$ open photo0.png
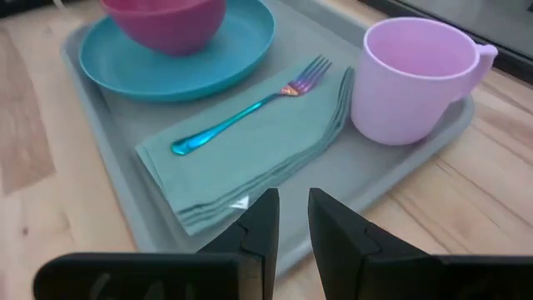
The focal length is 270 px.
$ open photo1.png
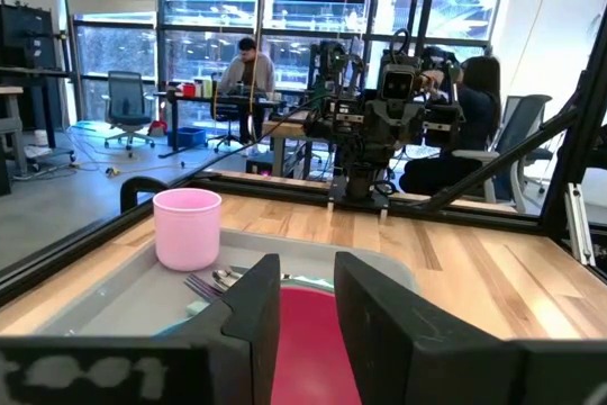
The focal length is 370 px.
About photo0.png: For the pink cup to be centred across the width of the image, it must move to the left.
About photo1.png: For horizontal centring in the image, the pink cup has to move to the right.
